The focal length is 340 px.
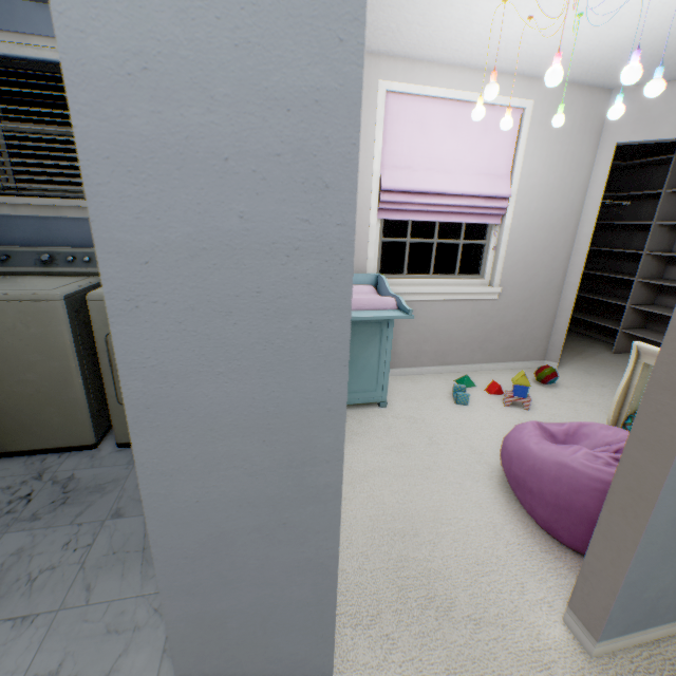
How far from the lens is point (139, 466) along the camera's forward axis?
0.58 m

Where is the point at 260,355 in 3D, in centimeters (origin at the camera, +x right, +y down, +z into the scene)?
(-13, 3, 56)

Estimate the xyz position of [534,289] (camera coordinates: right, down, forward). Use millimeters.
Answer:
(1906, -465, 3270)

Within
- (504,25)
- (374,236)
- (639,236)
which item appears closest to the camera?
(504,25)

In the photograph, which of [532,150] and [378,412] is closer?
[378,412]

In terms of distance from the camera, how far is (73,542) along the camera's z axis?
4.86 ft

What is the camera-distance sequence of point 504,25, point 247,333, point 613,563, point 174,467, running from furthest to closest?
point 504,25 > point 613,563 > point 174,467 > point 247,333

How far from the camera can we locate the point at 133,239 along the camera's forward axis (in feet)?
1.54

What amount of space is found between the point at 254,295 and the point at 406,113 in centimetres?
268

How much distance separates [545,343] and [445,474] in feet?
7.50

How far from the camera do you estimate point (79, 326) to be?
1934 millimetres

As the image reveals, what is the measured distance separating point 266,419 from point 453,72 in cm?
302

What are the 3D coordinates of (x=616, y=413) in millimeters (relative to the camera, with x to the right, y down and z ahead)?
(1671, 453, 2029)

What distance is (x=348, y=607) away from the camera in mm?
1270

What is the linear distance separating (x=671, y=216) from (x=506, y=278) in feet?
7.17

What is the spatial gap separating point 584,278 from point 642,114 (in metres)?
2.50

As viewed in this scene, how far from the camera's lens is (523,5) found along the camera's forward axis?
1804 mm

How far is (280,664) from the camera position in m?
0.82

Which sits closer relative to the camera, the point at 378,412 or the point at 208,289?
the point at 208,289

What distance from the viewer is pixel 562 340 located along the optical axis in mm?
3441

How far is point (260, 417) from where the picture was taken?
598 mm

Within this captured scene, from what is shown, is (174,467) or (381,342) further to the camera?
(381,342)

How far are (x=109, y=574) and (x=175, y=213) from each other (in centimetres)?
159
